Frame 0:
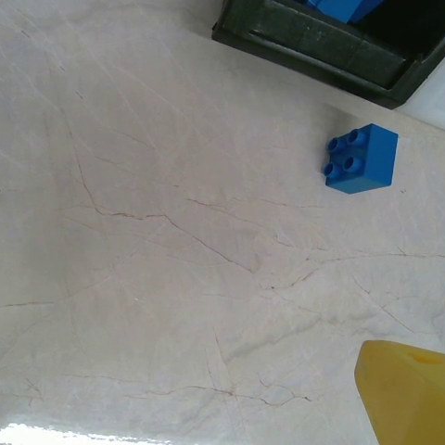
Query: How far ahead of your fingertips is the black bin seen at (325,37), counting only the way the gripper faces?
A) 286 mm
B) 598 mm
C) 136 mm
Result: C
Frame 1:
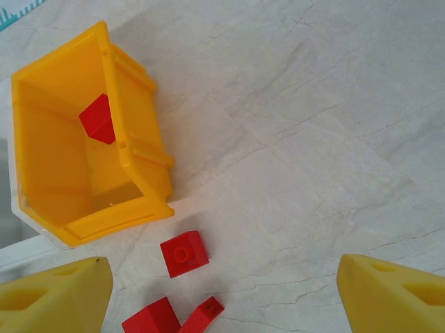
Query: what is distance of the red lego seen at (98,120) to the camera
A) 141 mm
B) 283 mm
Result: B
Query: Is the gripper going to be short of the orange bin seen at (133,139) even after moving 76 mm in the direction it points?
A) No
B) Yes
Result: B
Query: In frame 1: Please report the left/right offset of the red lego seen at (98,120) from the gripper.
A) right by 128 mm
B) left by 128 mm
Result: B
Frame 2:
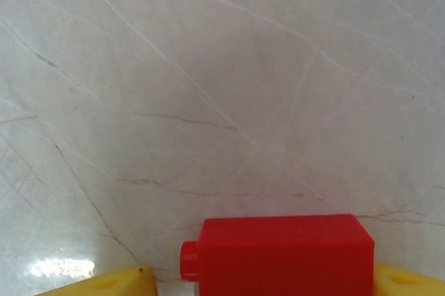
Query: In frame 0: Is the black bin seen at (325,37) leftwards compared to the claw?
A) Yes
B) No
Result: B
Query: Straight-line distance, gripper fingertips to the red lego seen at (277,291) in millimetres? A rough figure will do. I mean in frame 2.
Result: 21 mm
